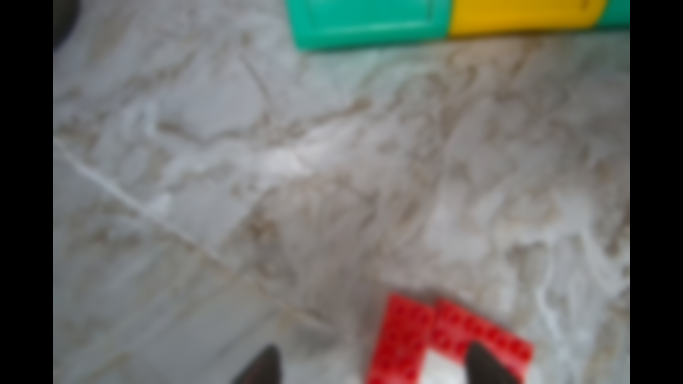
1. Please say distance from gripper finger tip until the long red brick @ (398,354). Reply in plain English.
Measured at the fingertips, my distance to the long red brick @ (398,354) is 6.8 centimetres.
